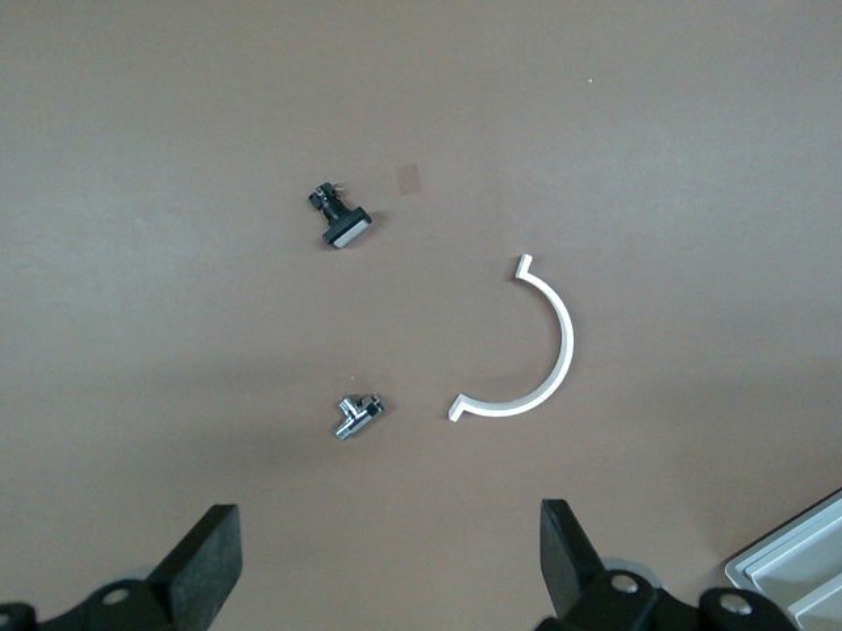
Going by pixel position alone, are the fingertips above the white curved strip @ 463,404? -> No.
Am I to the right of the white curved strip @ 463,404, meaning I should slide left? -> No.
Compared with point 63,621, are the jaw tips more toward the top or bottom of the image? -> Top.
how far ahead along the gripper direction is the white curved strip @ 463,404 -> About 38.3 centimetres.
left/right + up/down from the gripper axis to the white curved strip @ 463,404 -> 5.1 centimetres right; 6.1 centimetres down.
